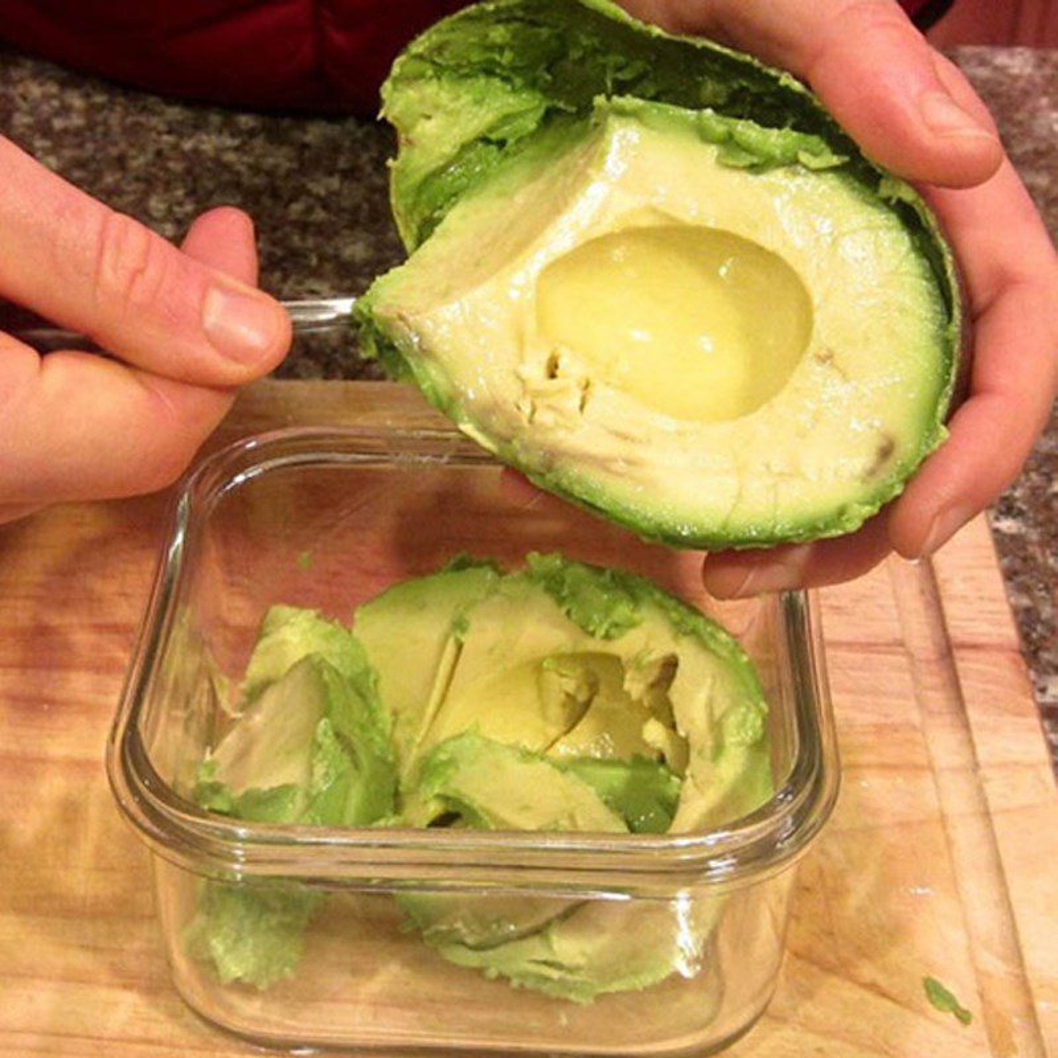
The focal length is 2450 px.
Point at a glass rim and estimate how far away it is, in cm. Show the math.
Position in the image: (445, 848)
Endpoints: (138, 652), (810, 843)
Size in the image = √((810 - 138)² + (843 - 652)²) = 699 px
Real size ≈ 12.3 cm
Distance from the camera = focal length × real size / size in the image = 2450 × 12.3 / 699 = 43.1 cm
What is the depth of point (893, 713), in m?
0.51
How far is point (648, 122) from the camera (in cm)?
42.2
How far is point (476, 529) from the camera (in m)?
0.54
